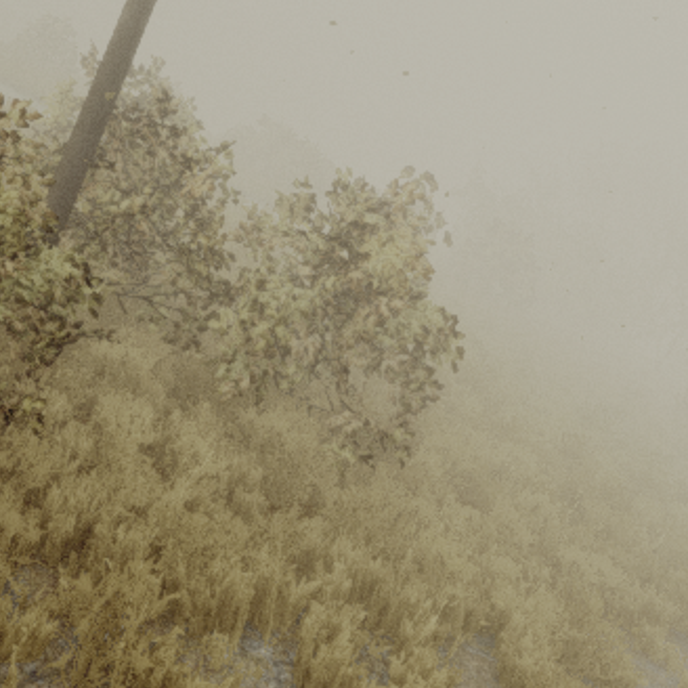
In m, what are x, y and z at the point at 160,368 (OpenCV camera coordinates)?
(-1.89, 0.19, 6.90)

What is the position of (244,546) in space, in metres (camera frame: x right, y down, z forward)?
(-0.71, 1.35, 4.97)

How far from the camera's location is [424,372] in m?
7.77

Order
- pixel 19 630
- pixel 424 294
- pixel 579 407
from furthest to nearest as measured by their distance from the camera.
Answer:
pixel 579 407
pixel 424 294
pixel 19 630

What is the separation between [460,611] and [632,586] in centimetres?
383

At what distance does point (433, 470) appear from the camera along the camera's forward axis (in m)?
7.76

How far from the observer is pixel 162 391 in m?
6.29

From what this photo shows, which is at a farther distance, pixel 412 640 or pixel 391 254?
pixel 391 254

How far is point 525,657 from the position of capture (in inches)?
214

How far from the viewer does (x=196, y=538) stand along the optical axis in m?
4.47

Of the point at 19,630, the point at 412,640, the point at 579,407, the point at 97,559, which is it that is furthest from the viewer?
the point at 579,407

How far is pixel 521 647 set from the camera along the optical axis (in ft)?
18.4

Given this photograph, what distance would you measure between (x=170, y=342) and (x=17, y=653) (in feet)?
14.0

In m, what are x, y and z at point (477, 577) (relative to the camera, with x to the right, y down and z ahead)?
(1.13, 1.94, 6.31)

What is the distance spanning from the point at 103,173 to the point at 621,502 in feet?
27.6

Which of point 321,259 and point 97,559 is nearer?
point 97,559

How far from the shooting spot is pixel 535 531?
815cm

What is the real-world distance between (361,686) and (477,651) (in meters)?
1.71

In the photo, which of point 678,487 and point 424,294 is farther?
point 678,487

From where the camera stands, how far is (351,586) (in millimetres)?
5306
